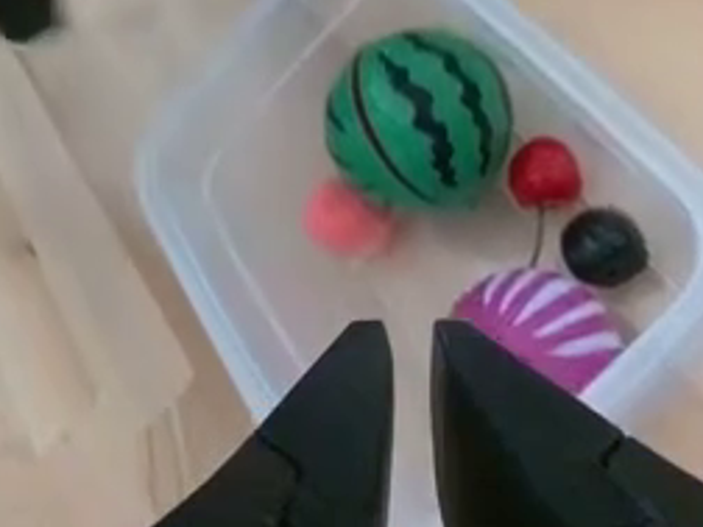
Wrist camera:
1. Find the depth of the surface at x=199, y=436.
369 millimeters
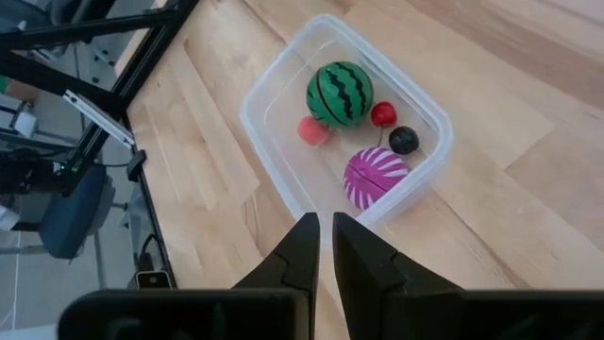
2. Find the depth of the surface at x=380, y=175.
241 millimeters
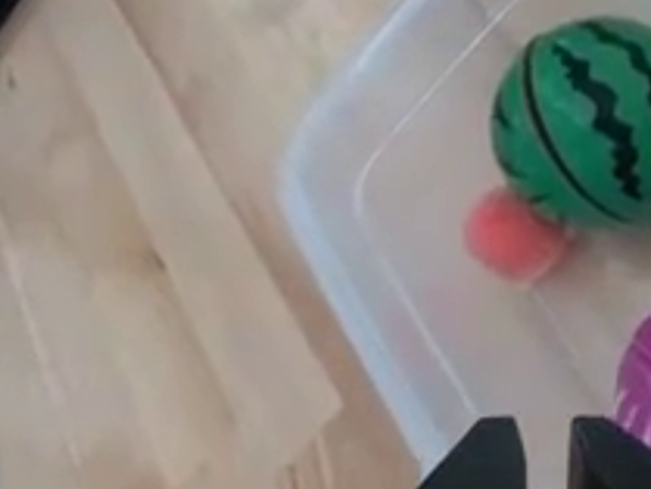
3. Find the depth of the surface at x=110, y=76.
572 millimeters
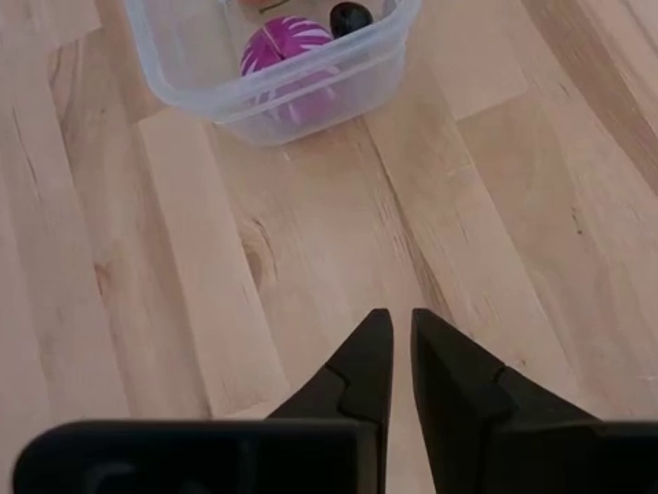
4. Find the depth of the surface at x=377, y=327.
94 millimeters
